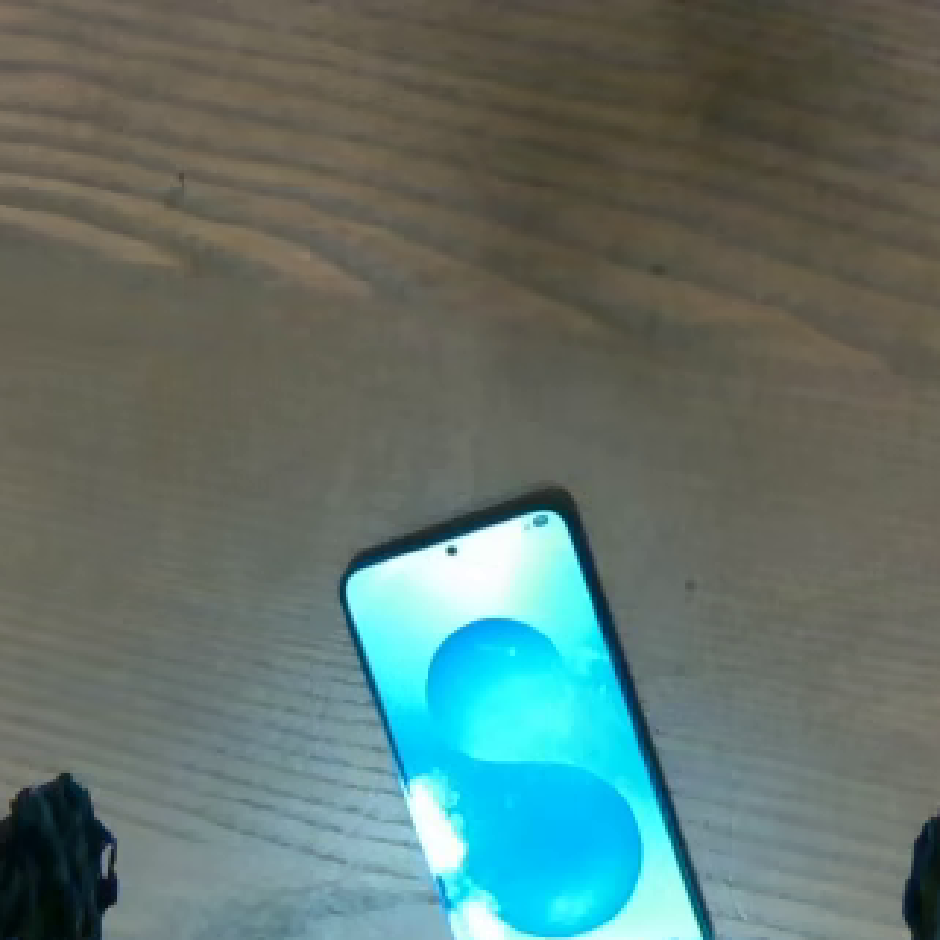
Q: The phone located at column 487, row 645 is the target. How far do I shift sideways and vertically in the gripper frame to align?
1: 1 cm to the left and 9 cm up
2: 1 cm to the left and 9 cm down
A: 2
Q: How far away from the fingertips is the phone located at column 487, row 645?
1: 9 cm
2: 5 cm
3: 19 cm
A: 3
